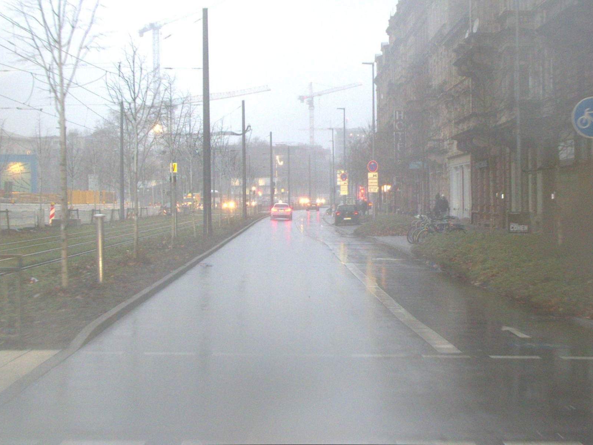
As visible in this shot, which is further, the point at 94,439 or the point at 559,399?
the point at 559,399

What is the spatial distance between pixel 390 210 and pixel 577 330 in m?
46.4

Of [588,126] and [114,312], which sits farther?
[588,126]

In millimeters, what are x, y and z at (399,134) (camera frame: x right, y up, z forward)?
(5259, 4466, 64731)

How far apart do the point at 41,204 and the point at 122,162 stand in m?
23.6

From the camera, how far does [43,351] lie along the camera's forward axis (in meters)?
12.9

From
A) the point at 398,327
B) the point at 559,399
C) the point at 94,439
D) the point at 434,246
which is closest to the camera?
the point at 94,439

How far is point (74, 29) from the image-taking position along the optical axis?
19859 mm

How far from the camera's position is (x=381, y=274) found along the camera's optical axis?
64963mm

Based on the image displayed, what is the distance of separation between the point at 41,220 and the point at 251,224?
64.7 ft

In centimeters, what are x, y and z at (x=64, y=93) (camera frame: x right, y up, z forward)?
(-364, 201, 1993)

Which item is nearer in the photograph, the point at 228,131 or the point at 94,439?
the point at 94,439

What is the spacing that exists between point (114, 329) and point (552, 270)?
33.3ft

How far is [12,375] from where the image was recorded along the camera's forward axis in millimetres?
11068

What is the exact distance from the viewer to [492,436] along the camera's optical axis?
8.39 meters

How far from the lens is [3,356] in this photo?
40.3ft

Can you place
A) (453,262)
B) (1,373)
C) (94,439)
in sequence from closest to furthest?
(94,439) → (1,373) → (453,262)

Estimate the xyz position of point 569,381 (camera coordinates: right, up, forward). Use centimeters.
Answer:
(397, -229, 1839)

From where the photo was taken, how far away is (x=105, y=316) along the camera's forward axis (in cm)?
1615

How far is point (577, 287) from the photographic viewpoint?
1983 cm

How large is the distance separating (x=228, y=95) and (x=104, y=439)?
4675 centimetres

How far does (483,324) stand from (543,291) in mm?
1866

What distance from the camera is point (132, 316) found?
16.7 metres
